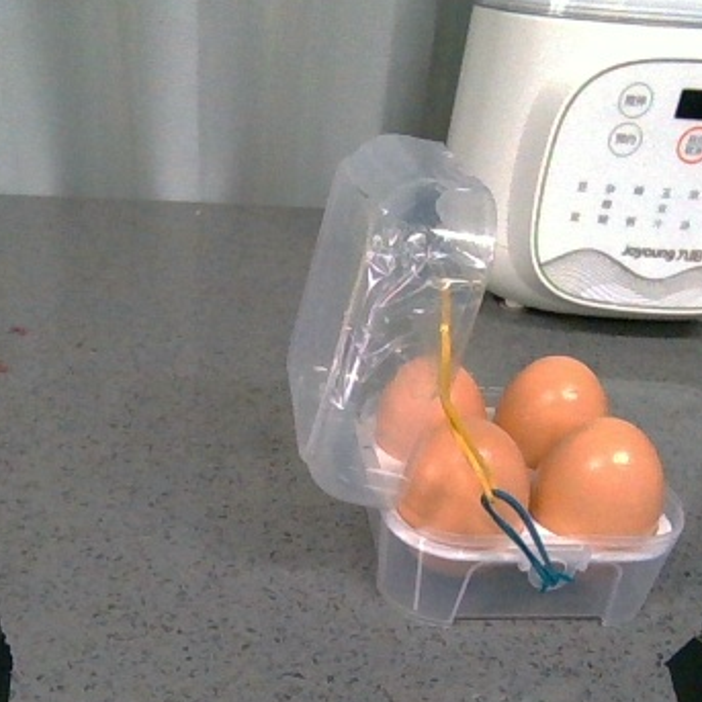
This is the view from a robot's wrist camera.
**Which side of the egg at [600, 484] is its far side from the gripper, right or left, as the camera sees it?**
right

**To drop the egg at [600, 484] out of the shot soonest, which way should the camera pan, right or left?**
left

